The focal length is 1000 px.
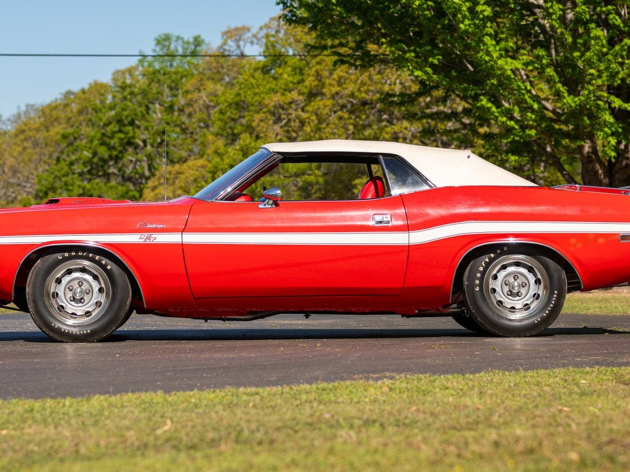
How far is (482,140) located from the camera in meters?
24.5

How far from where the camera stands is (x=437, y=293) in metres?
8.49

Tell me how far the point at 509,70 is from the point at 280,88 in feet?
89.1

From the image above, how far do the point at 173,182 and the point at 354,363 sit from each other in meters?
43.5

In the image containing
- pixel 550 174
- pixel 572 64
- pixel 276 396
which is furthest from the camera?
pixel 550 174

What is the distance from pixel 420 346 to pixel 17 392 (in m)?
3.48

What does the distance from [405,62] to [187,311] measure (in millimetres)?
13204

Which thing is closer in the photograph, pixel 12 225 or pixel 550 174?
pixel 12 225

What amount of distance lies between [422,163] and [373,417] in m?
4.50

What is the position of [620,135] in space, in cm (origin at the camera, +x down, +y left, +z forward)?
(-209, -634, 2089)

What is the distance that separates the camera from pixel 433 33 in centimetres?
2049

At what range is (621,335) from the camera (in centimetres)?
899

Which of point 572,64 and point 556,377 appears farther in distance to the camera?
point 572,64

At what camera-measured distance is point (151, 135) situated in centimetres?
5811

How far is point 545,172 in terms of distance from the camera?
116 ft

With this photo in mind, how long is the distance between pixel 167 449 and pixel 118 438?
1.03 ft

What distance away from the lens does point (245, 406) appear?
16.0 ft

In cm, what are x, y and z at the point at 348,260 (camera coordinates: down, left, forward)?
(20, -27, 828)

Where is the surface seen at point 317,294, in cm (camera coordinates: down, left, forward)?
(49, -2, 833)

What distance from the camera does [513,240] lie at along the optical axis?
8.47m

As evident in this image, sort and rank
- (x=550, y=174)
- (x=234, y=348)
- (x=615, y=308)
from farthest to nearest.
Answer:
1. (x=550, y=174)
2. (x=615, y=308)
3. (x=234, y=348)

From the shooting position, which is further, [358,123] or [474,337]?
[358,123]

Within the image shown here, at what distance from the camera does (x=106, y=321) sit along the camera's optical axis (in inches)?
330
